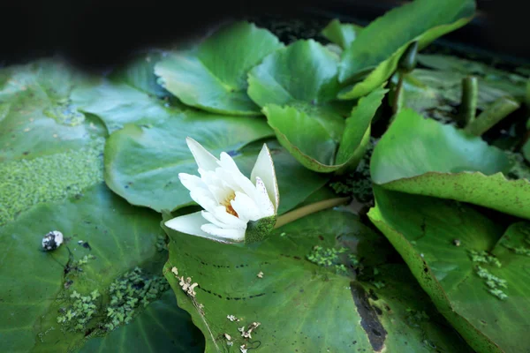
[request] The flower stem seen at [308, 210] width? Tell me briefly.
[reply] roughly 0.4 inches
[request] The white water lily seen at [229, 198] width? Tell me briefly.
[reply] roughly 3.5 inches
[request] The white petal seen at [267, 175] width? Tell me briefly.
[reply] roughly 0.8 inches
